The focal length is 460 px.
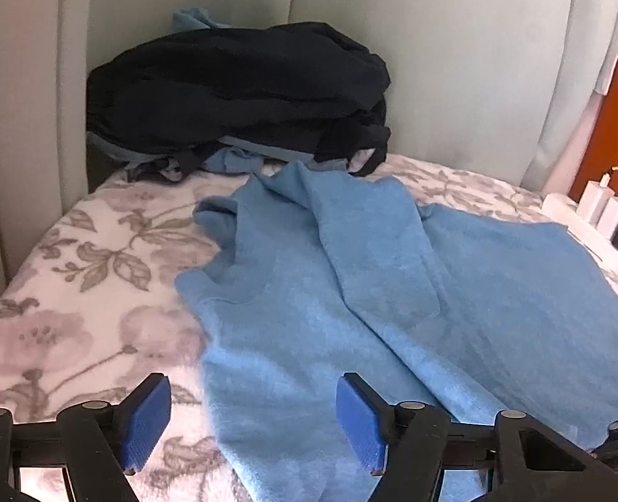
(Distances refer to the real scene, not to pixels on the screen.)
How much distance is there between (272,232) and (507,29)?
0.443 meters

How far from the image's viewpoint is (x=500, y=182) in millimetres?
653

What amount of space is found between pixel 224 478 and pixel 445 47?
1.868ft

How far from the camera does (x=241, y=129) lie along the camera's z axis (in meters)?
0.480

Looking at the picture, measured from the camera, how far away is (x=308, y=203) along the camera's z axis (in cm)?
41.6

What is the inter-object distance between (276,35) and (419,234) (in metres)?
0.261

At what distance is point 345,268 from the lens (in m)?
0.349

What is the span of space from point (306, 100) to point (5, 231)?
0.332 m

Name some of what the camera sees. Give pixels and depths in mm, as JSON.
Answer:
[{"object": "floral bedspread", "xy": [88, 252], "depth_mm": 325}, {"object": "light blue sweater", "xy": [322, 289], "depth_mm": 321}]

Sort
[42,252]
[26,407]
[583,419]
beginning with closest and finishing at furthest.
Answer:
1. [26,407]
2. [583,419]
3. [42,252]

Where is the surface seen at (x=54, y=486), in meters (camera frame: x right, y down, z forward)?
(-0.118, 0.111, 0.172)

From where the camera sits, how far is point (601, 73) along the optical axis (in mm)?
520

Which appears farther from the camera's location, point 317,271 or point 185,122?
point 185,122

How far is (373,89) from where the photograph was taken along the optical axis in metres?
0.504

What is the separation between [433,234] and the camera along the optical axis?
437mm

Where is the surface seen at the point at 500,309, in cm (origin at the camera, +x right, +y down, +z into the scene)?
(15.9, 4.6, 35.7)

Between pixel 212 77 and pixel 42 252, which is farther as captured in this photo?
pixel 212 77

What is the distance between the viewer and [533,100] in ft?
1.876
